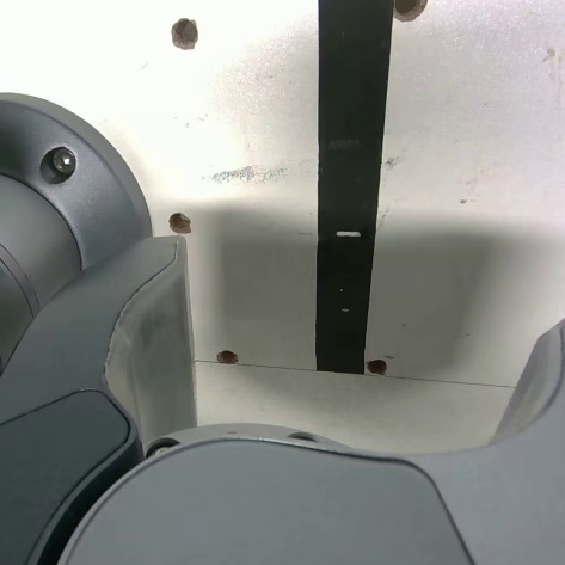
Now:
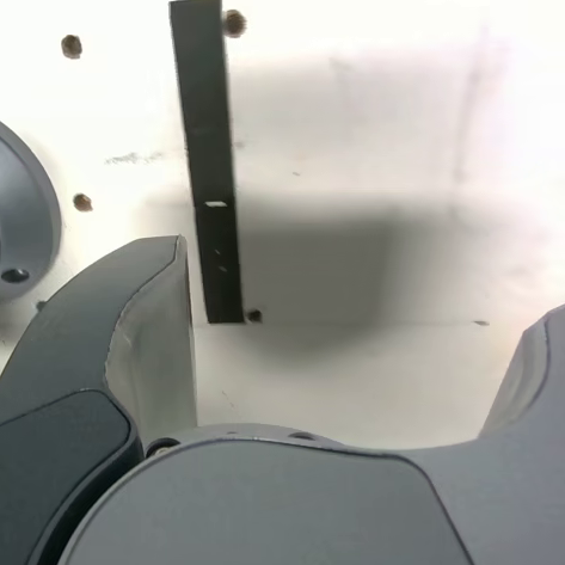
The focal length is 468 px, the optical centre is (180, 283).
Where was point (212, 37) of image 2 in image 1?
[375, 21]
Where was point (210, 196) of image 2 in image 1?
[343, 225]
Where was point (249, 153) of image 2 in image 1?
[403, 173]
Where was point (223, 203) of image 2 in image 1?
[358, 233]
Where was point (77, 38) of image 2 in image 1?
[192, 23]
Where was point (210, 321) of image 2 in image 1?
[320, 369]
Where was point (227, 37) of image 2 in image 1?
[396, 20]
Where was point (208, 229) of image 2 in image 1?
[334, 264]
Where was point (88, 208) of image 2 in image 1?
[186, 230]
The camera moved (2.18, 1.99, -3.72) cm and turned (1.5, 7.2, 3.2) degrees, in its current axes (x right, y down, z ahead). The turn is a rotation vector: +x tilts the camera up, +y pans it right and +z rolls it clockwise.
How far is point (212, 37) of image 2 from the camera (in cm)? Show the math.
Same point in image 1: (375, 21)
Lens distortion: small
Corrected for the turn = (375, 21) rotated by (-1.5, -7.2, -3.2) degrees = (293, 39)
Shift in x = 293 − 212 = 81 px
Pixels from centre = 293 − 180 = 113 px
Depth = (focal length × move right − pixels from centre × move ahead) / shift = (468 × 2.18 − 113 × (-3.72)) / 81 = (1020.24 − (-420.36)) / 81 = 1440.6 / 81 = 17.8 cm
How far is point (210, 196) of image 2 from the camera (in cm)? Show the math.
Same point in image 1: (343, 225)
Lens distortion: small
Corrected for the turn = (343, 225) rotated by (-1.5, -7.2, -3.2) degrees = (276, 232)
Shift in x = 276 − 210 = 66 px
Pixels from centre = 276 − 180 = 96 px
Depth = (focal length × move right − pixels from centre × move ahead) / shift = (468 × 2.18 − 96 × (-3.72)) / 66 = (1020.24 − (-357.12)) / 66 = 1377.36 / 66 = 20.9 cm
